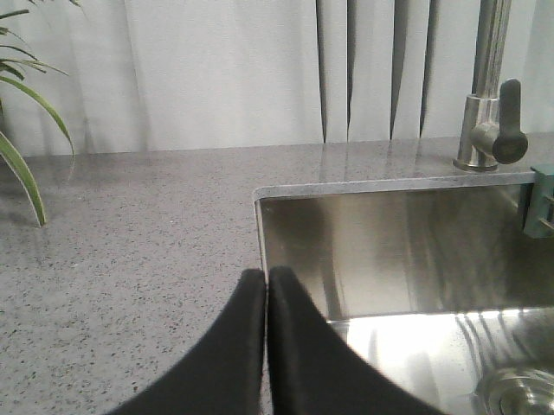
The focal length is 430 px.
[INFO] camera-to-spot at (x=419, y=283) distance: 57.5 centimeters
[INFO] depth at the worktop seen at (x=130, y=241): 39.5 centimeters
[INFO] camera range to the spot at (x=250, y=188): 51.1 centimeters
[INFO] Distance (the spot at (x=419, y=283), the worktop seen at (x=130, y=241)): 38.4 centimeters
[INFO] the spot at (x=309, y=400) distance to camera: 6.0 centimeters
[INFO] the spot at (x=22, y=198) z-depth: 50.4 centimeters
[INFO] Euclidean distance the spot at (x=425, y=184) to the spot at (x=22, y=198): 48.3 centimeters
